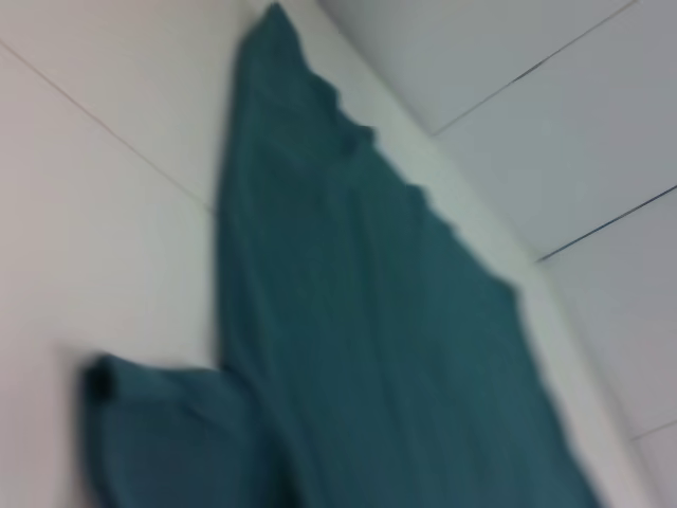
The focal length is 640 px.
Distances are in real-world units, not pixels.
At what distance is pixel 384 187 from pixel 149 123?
330 millimetres

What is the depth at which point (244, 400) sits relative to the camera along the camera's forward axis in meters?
0.301

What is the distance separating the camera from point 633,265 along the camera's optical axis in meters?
1.132

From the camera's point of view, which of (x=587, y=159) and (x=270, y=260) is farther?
(x=587, y=159)

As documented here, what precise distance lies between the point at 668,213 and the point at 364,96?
65.4cm

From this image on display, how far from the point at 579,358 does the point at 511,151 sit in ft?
1.154

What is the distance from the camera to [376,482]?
35.0cm

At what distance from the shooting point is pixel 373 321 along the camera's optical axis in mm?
467

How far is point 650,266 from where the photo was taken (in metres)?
1.110

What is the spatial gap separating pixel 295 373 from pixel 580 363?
0.799m

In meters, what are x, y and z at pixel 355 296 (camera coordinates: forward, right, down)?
(0.464, 0.017, 0.028)

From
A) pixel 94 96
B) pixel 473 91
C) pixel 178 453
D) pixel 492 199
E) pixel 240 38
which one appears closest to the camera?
pixel 178 453

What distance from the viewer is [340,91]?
2.371ft

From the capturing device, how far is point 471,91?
0.993 metres

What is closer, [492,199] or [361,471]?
[361,471]

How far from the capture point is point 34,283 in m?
0.242

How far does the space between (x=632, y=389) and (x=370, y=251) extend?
69.1 centimetres

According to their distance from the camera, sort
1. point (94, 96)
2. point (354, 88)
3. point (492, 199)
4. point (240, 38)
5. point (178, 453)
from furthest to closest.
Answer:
1. point (492, 199)
2. point (354, 88)
3. point (240, 38)
4. point (94, 96)
5. point (178, 453)

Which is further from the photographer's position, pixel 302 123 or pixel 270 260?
pixel 302 123

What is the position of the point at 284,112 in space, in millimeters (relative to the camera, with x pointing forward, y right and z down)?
(537, -40, -121)

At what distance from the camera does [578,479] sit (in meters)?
0.647

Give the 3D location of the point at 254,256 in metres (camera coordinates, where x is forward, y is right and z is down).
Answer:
(0.378, -0.046, -0.001)

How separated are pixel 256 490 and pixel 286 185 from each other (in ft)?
0.800
